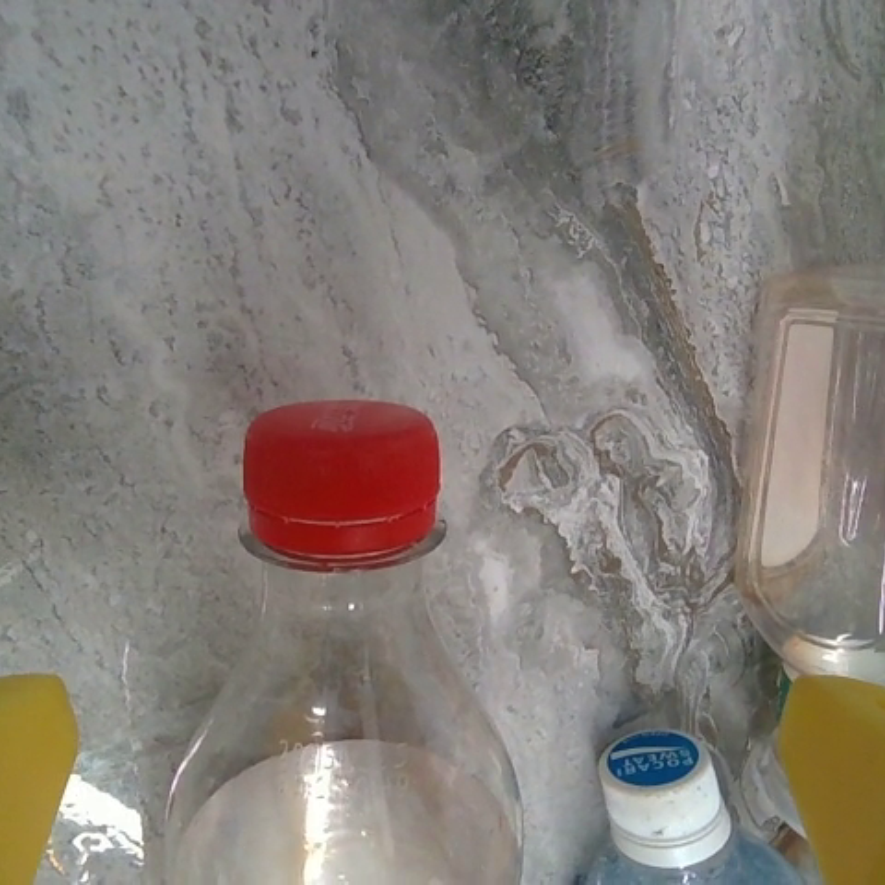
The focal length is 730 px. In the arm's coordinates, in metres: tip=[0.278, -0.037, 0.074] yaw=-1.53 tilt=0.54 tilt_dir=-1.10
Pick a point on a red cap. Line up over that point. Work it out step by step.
Red cap: at (338, 471)
Where the gripper would land: (339, 624)
Error right in the image ≈ -0.004 m
Error up in the image ≈ 0.029 m
Image right, in the arm's axes = (cos(yaw), sin(yaw)) = (cos(-1.53), sin(-1.53)) = (0.041, -0.999)
Image up, in the arm's axes = (-sin(yaw), cos(yaw)) = (0.999, 0.041)
Move = error right × image right + error up × image up = -0.004 × (0.041, -0.999) + 0.029 × (0.999, 0.041) = (0.029, 0.005) m
New position = tip + move = (0.278, -0.037) + (0.029, 0.005) = (0.307, -0.032) m
Length of the move = √(0.029² + 0.005²) = 0.029 m
Lined up before moving (within 0.02 m)? 0.029 ≥ 0.02, so no
